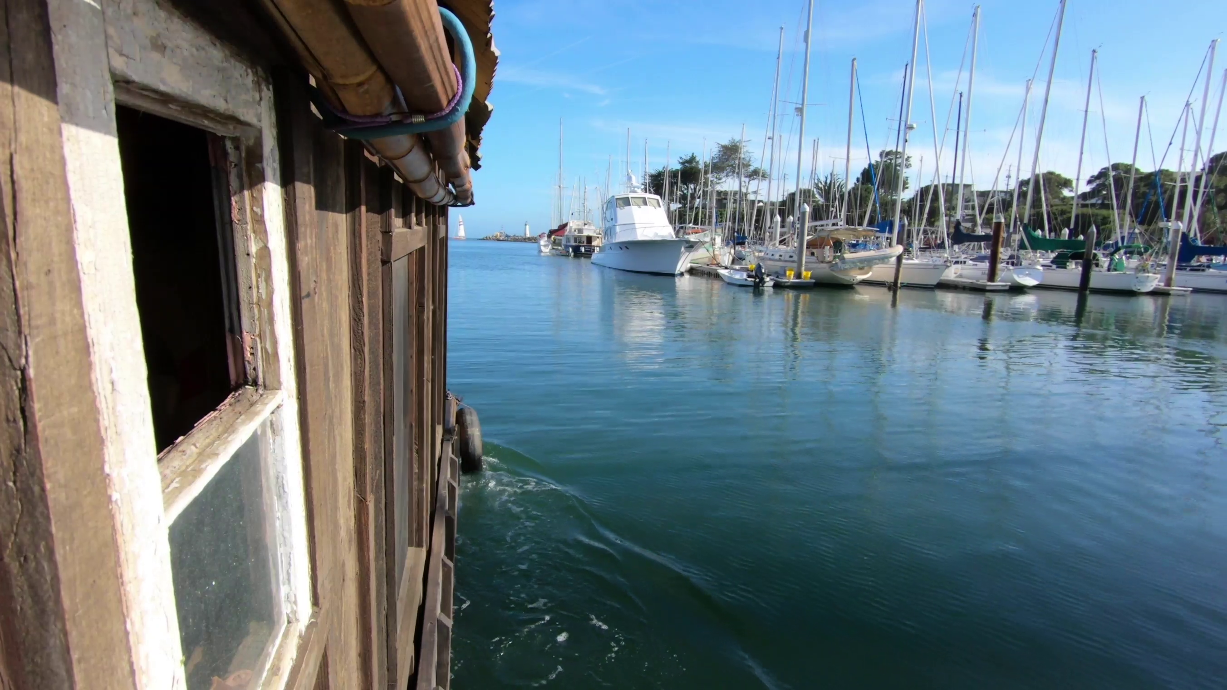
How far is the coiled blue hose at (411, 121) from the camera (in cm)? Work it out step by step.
Edge pixels: (326, 128), (469, 35)
Physical size ≈ 37.5 cm
Apparent size = √((469 - 326)² + (128 - 35)²) = 171 px
Focal length ≈ 670 px
Depth = focal length × physical size / apparent size = 670 × 37.5 / 171 = 146.9 cm
